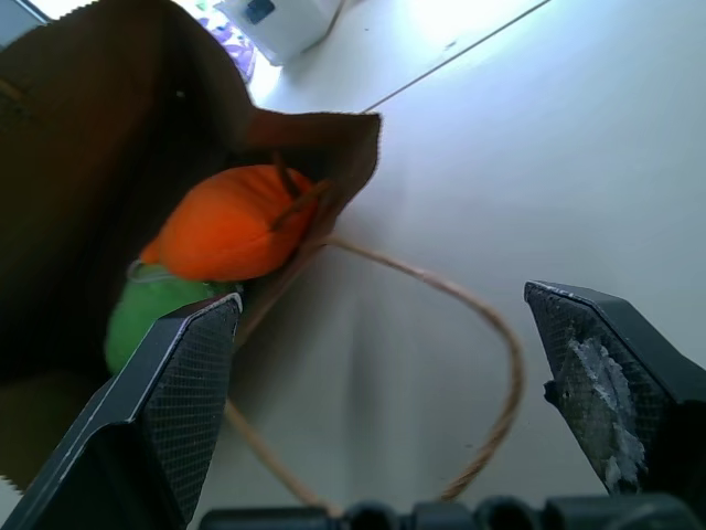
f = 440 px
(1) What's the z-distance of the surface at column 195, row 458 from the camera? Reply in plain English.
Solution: In camera coordinates, the surface at column 195, row 458 has a depth of 73 millimetres.
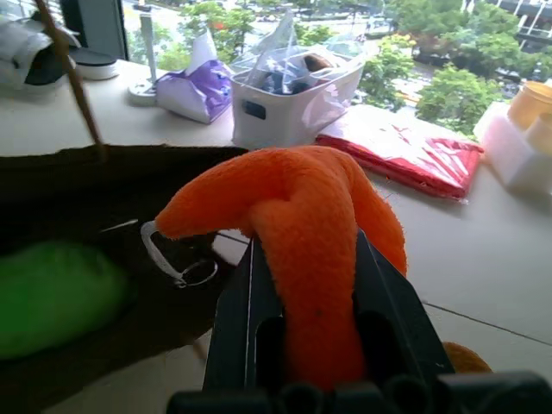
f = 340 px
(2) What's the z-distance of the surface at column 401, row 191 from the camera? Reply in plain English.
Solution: In camera coordinates, the surface at column 401, row 191 has a depth of 441 millimetres.
